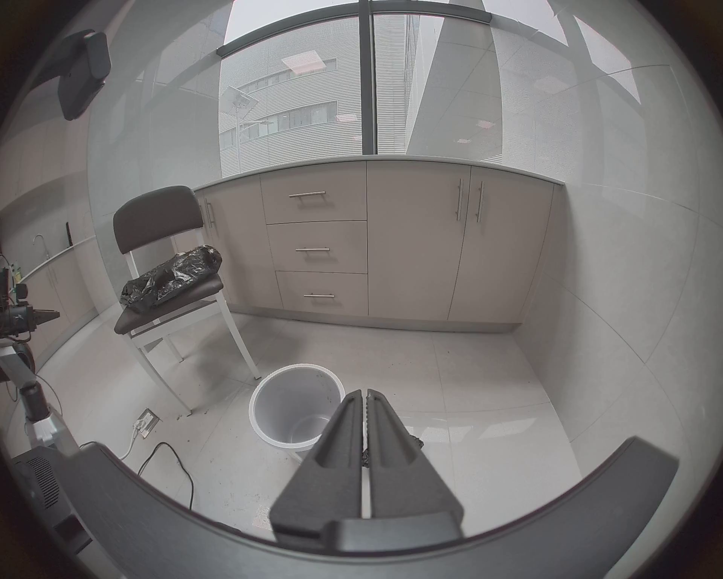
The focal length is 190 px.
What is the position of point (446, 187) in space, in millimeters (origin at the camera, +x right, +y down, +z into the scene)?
(301, -361, 611)

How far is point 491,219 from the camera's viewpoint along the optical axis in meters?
0.63

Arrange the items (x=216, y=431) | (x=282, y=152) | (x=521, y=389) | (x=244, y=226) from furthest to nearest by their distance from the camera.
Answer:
(x=282, y=152), (x=244, y=226), (x=521, y=389), (x=216, y=431)

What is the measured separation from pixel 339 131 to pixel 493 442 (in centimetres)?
159.2

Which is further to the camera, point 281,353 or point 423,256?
point 281,353

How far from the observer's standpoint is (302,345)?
91.0 cm

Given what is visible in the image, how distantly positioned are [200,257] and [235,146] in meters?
1.16

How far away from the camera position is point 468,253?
2.312 ft

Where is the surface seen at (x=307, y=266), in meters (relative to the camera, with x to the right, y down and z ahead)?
(-0.240, -0.103, 0.851)

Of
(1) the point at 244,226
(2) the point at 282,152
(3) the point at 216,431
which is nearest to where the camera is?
(3) the point at 216,431

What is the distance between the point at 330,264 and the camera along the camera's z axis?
2.721 feet

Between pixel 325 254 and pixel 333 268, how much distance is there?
0.07 m

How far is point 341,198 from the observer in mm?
690

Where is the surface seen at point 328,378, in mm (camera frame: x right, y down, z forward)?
(-86, 230, 479)

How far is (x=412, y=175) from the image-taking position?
613 mm

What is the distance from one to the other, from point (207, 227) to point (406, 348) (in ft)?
3.88

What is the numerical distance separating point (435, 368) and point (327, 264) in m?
0.64

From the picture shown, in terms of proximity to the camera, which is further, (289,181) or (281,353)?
(281,353)

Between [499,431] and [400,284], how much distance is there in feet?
2.21

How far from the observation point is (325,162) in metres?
0.63

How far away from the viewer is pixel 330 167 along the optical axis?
25.23 inches

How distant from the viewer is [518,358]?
74.3cm

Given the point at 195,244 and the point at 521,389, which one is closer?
the point at 521,389
